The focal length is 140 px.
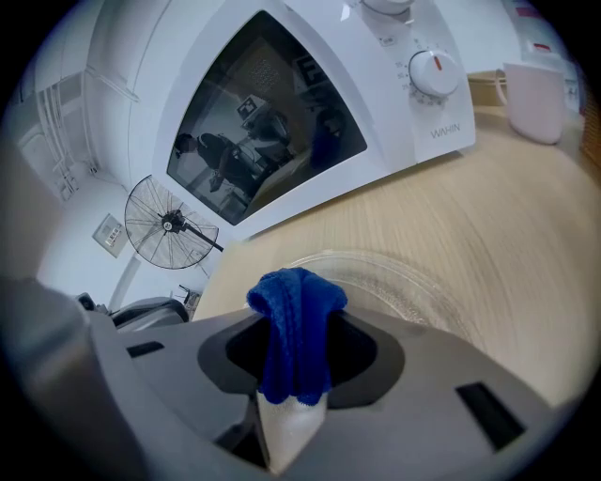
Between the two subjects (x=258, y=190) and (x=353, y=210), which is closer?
(x=353, y=210)

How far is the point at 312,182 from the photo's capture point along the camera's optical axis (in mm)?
172

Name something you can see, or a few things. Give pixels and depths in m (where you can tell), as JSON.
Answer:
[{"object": "blue cloth", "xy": [296, 324], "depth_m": 0.085}, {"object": "glass turntable plate", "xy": [400, 282]}]

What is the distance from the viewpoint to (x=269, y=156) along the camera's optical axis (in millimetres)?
154

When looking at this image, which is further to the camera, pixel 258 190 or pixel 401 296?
pixel 258 190

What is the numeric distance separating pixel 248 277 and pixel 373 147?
0.837ft

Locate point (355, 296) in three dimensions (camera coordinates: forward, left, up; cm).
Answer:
(10.7, -4.3, -4.9)

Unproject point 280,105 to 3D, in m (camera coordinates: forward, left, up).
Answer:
(0.108, 0.022, 0.125)

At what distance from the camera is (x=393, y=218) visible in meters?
0.126

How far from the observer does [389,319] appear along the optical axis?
7.4 centimetres

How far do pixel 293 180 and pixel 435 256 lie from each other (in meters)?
0.168

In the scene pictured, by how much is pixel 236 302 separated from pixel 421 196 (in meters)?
0.289

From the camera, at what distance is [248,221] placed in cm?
25.6

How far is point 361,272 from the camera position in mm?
116

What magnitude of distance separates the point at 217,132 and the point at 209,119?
0.018m

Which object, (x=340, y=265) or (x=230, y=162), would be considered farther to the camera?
(x=230, y=162)

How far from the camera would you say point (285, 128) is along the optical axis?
0.126 m

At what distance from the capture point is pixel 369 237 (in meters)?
0.133
